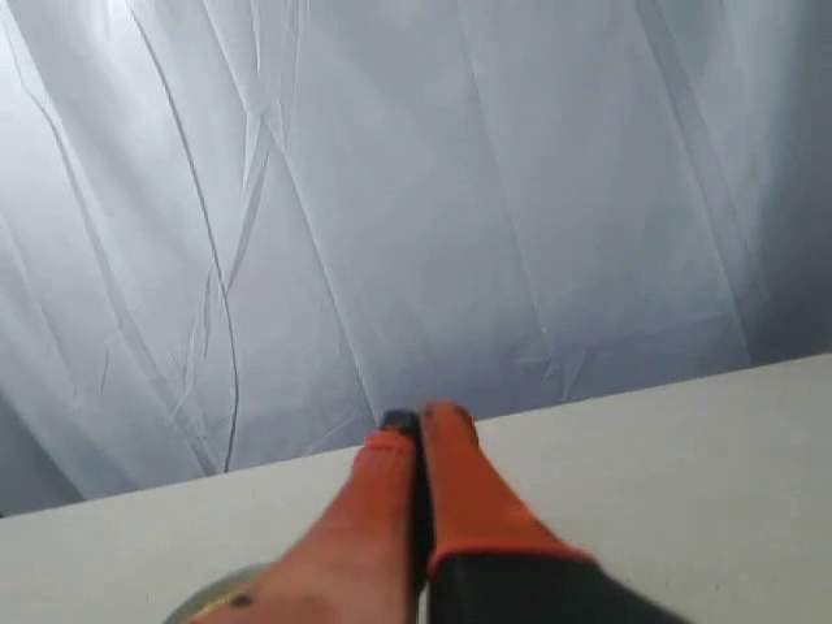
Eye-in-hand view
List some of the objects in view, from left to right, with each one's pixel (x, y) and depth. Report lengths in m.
- green bowl: [225, 585]; 0.461 m
- white curtain: [234, 233]; 0.821 m

